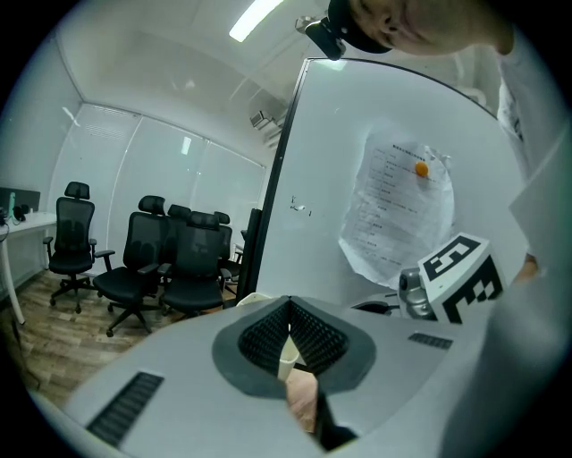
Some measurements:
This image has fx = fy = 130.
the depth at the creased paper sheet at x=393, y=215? 0.20 meters
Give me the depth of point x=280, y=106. 2.06 meters
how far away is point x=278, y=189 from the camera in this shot 0.26 meters
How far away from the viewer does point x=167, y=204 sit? 1.45 meters
